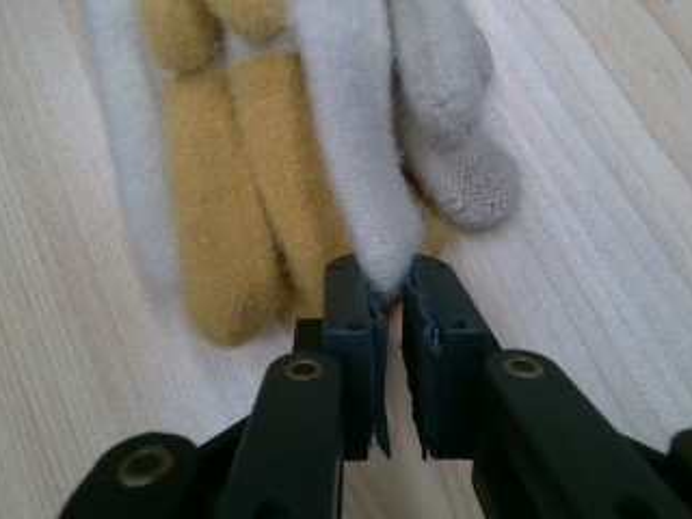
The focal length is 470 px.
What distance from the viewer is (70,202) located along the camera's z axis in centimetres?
13.3

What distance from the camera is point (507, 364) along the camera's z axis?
0.226ft

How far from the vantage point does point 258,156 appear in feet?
0.388

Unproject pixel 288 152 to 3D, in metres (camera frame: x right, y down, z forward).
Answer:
(-0.014, -0.027, 0.117)

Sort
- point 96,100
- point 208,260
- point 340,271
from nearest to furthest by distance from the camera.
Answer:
point 340,271
point 208,260
point 96,100

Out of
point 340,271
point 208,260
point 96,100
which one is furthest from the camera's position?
point 96,100

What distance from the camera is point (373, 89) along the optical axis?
0.373 ft

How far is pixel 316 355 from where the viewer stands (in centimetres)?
7.2

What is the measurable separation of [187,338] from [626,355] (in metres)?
0.114

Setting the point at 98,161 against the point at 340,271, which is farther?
the point at 98,161

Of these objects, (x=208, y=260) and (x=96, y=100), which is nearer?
(x=208, y=260)

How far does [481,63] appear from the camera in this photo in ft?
0.421

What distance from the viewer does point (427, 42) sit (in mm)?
114

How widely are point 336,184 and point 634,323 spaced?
3.30 inches

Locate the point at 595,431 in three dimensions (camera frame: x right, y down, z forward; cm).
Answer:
(3.0, 2.0, 5.5)

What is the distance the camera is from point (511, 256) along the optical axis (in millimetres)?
123

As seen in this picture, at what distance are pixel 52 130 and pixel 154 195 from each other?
4.1 centimetres

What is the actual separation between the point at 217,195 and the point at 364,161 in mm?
40

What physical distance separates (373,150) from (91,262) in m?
0.084

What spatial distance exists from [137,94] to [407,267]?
89 millimetres

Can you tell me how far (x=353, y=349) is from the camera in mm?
74

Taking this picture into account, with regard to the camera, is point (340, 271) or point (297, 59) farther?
point (297, 59)

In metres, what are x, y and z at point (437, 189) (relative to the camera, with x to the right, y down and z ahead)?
(0.024, -0.018, 0.123)
